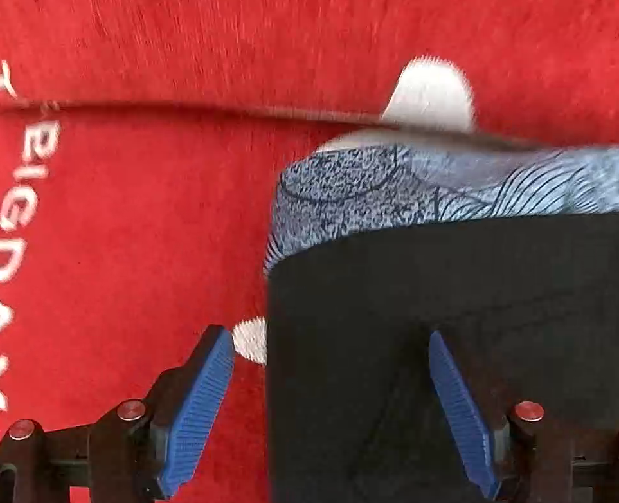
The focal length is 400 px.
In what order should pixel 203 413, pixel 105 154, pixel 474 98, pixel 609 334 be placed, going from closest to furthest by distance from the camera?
pixel 203 413 < pixel 609 334 < pixel 474 98 < pixel 105 154

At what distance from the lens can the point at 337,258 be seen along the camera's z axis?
0.14m

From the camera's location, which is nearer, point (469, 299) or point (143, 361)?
point (469, 299)

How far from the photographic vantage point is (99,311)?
0.619 feet

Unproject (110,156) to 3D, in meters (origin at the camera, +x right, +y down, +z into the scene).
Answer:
(-0.122, -0.056, 0.215)

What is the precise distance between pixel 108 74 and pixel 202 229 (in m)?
0.10

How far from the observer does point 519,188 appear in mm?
129

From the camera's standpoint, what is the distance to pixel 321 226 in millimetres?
140

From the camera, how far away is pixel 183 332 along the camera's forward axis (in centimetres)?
18.5

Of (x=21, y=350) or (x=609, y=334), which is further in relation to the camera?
(x=21, y=350)

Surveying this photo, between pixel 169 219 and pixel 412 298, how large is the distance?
0.14 m

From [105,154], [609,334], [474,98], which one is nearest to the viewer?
[609,334]

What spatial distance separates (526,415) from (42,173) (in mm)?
280

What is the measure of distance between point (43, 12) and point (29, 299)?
159mm

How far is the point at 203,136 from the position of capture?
0.703ft

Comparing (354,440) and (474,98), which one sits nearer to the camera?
(354,440)

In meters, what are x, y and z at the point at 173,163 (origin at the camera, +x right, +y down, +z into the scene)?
(-0.077, -0.049, 0.211)

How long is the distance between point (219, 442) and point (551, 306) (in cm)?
15.4

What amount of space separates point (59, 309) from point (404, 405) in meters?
0.19

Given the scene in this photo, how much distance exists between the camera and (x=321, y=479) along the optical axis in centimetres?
11.6

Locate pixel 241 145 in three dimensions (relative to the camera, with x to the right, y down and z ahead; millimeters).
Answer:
(-38, -59, 212)

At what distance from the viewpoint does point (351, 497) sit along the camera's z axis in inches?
4.38

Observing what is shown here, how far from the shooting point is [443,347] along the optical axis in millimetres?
104
